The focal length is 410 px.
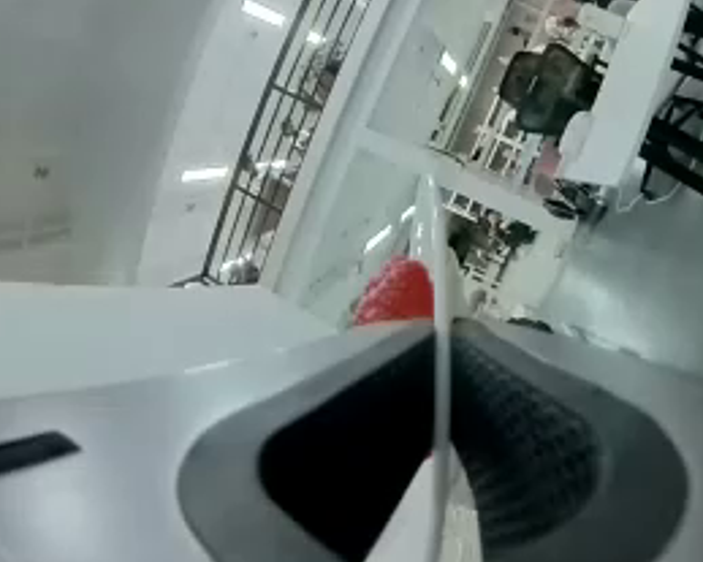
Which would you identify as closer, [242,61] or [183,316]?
[183,316]

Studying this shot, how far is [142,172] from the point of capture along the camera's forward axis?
5.490 metres

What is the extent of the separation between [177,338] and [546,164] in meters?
3.673

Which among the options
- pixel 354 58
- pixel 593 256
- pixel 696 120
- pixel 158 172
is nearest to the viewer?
pixel 696 120

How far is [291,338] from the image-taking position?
2.427m

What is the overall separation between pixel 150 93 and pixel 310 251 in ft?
9.678

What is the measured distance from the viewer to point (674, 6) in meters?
0.600

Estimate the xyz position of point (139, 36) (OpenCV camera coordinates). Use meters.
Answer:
(-2.722, -2.677, 4.236)

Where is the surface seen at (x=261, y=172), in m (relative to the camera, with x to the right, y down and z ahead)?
(-1.121, -1.262, 4.960)

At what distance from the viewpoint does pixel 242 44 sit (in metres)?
6.078

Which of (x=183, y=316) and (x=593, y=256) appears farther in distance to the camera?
(x=593, y=256)

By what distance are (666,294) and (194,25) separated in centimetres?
566.5

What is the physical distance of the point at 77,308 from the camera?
6.466ft

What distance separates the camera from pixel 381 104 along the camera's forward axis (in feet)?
13.347

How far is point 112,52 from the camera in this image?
416.3 centimetres

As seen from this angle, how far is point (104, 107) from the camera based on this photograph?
4546 millimetres

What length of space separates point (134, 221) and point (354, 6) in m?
4.296
